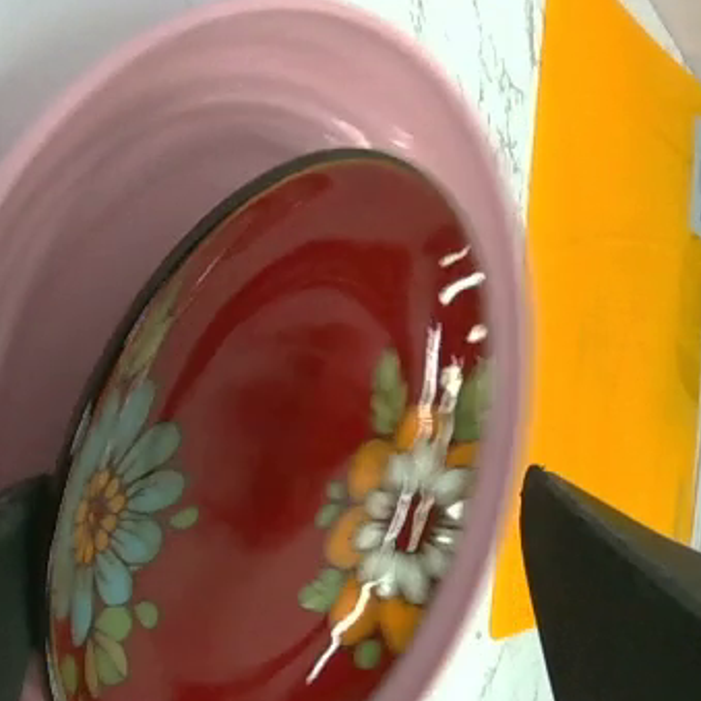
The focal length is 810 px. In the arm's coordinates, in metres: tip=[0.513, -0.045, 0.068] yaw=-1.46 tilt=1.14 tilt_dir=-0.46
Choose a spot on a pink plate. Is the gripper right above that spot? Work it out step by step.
Pink plate: pixel (247, 83)
Spot straight below the gripper: (171, 480)
Offset right in the image ~ 0.022 m
Offset up in the image ~ 0.089 m
Image right, in the arm's axes = (cos(yaw), sin(yaw)) = (cos(-1.46), sin(-1.46)) = (0.111, -0.994)
Image up, in the arm's axes = (-sin(yaw), cos(yaw)) = (0.994, 0.111)
Move = offset right * image right + offset up * image up = 0.022 * (0.111, -0.994) + 0.089 * (0.994, 0.111) = (0.091, -0.012) m
Target = tip + move = (0.513, -0.045) + (0.091, -0.012) = (0.604, -0.057) m
Distance to move = sqrt(0.091**2 + (-0.012)**2) = 0.092 m
Lined up (within 0.02 m)? 0.092 >= 0.02, so no
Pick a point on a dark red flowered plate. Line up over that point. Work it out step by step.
Dark red flowered plate: pixel (265, 501)
Spot straight below the gripper: (171, 480)
Offset right in the image ~ 0.033 m
Offset up in the image ~ -0.008 m
Image right, in the arm's axes = (cos(yaw), sin(yaw)) = (cos(-1.46), sin(-1.46)) = (0.111, -0.994)
Image up, in the arm's axes = (-sin(yaw), cos(yaw)) = (0.994, 0.111)
Move = offset right * image right + offset up * image up = 0.033 * (0.111, -0.994) + (-0.008) * (0.994, 0.111) = (-0.004, -0.034) m
Target = tip + move = (0.513, -0.045) + (-0.004, -0.034) = (0.509, -0.079) m
Distance to move = sqrt((-0.004)**2 + (-0.034)**2) = 0.034 m
Lined up already (within 0.02 m)? 0.034 >= 0.02, so no
